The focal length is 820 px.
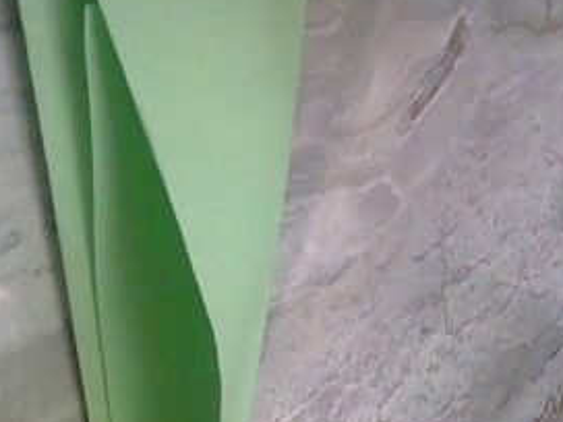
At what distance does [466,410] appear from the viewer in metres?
0.170

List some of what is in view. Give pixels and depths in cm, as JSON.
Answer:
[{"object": "paper", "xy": [174, 67], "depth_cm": 7.8}]

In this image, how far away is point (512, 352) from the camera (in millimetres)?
190

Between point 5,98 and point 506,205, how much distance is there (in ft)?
0.417

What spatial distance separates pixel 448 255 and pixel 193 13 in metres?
0.085

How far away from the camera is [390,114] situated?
0.406ft

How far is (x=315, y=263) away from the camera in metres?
0.111

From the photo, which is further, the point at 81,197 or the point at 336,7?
the point at 336,7

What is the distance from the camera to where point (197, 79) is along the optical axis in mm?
80

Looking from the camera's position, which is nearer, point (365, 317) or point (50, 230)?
point (50, 230)

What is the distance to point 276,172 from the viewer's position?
92 millimetres

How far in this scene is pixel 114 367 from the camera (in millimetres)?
79

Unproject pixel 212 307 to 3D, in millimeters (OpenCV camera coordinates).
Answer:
(-7, 10, 85)

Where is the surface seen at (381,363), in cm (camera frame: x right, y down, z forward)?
(1.6, 2.5, 13.3)

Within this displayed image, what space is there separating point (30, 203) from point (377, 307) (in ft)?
0.238

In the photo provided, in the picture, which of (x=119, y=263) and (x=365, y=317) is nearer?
(x=119, y=263)

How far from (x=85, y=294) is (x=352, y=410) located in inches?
2.51

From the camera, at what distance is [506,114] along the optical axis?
16.4 centimetres
